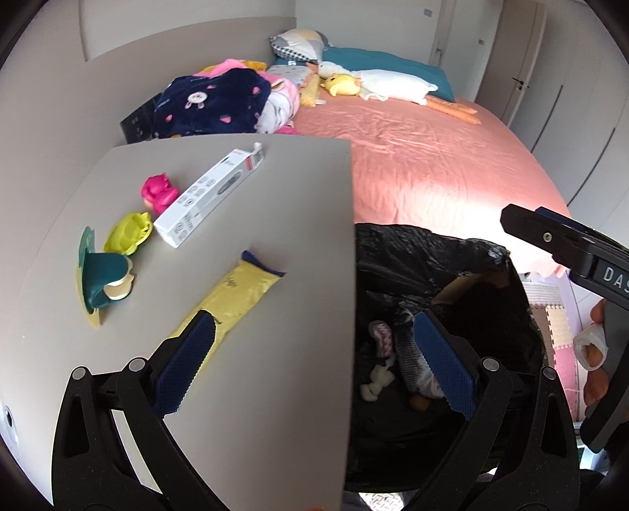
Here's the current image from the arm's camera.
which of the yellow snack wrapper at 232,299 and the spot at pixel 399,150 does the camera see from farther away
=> the spot at pixel 399,150
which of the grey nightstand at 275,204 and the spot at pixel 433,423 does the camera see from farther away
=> the spot at pixel 433,423
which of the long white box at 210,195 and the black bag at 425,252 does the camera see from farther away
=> the black bag
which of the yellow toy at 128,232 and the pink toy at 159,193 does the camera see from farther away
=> the pink toy
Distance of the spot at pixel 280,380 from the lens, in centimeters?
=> 15.9cm
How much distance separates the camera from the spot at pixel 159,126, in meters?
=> 0.427m
